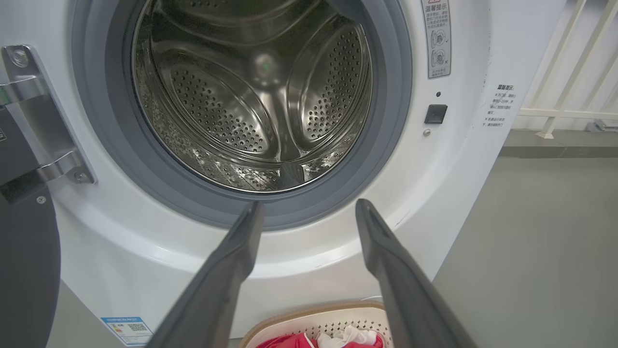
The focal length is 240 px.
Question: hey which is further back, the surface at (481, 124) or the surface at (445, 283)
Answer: surface at (445, 283)

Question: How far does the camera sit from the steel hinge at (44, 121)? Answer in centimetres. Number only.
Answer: 22

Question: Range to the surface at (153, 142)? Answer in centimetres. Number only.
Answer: 30

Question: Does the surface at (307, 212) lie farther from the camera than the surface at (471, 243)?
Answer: no

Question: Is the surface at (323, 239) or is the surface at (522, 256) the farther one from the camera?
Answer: surface at (522, 256)

